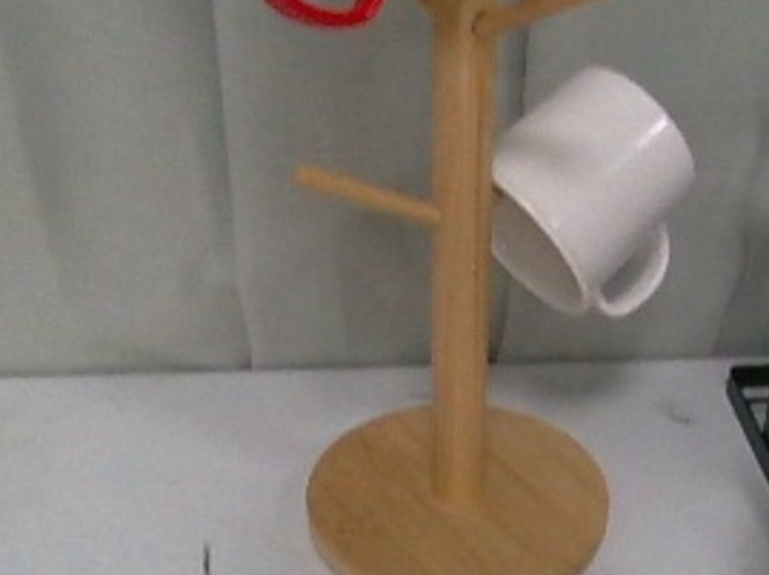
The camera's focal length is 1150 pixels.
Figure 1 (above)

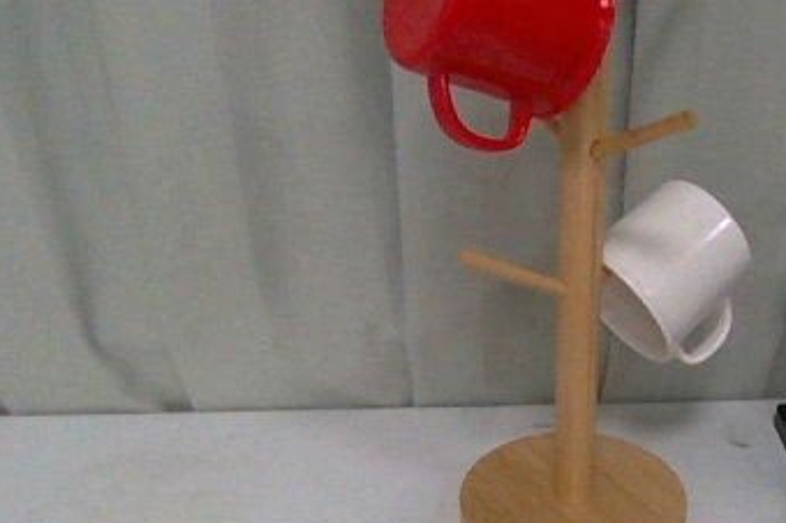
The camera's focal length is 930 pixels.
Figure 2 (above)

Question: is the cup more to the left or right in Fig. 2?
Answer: right

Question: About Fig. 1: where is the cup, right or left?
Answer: right

